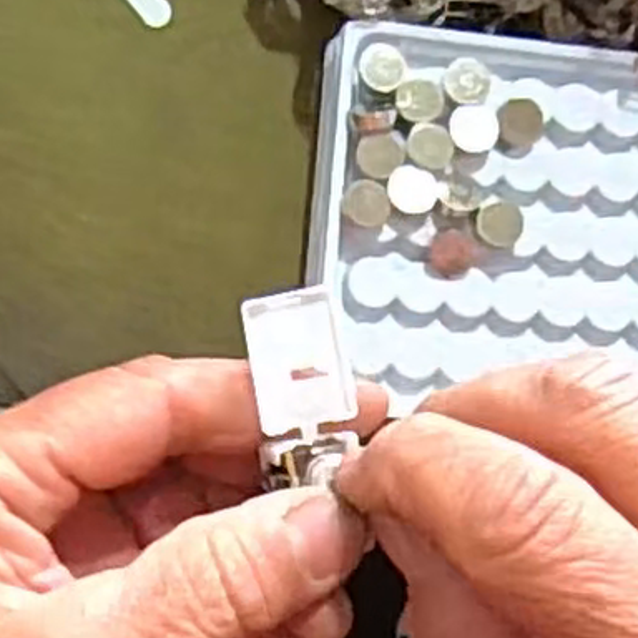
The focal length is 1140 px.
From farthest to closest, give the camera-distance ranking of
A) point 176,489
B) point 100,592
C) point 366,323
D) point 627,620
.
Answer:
point 366,323, point 176,489, point 100,592, point 627,620

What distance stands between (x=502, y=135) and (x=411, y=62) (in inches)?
1.09

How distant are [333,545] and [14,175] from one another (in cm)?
13.4

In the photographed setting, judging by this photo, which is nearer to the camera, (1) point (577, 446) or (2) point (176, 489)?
(1) point (577, 446)

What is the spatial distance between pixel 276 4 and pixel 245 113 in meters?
0.03

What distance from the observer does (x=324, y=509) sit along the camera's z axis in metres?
0.22

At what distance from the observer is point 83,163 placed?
0.947 feet

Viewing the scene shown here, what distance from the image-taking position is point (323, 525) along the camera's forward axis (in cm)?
21.7

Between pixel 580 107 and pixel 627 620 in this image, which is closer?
pixel 627 620

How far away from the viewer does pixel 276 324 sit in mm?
225

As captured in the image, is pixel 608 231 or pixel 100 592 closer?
pixel 100 592

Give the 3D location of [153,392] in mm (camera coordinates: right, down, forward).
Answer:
(-32, 14, 219)

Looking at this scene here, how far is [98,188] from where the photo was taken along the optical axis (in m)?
0.29

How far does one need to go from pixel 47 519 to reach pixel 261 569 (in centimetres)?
4.2

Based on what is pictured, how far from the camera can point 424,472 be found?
190 mm

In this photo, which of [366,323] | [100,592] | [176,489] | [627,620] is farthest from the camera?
[366,323]

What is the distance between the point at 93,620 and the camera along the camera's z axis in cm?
19.4

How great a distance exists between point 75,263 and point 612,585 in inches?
6.45

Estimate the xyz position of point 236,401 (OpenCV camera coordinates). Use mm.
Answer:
(-16, 16, 224)

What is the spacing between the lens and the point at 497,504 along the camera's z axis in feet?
0.59

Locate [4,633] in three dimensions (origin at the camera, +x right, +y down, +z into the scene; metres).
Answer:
(-0.054, 0.054, 0.192)

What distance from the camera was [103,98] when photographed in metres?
0.29

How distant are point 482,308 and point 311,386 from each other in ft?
0.21
